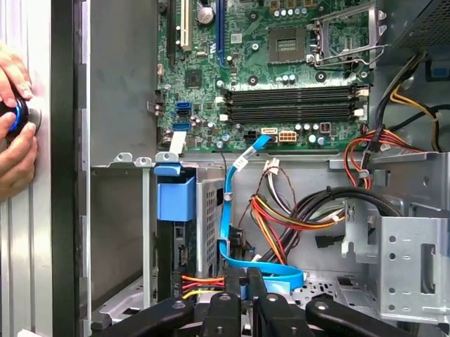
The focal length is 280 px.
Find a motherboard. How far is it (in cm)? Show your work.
Position in the image: (250, 68)
Endpoints: (157, 75), (370, 75)
Apparent size = 370 - 157 = 213 px
Actual size: about 24.6 cm
Depth = focal length * actual size / apparent size = 280 * 24.6 / 213 = 32.3 cm
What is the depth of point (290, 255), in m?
0.332
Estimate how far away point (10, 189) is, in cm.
40.2
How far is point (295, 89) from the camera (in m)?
0.308
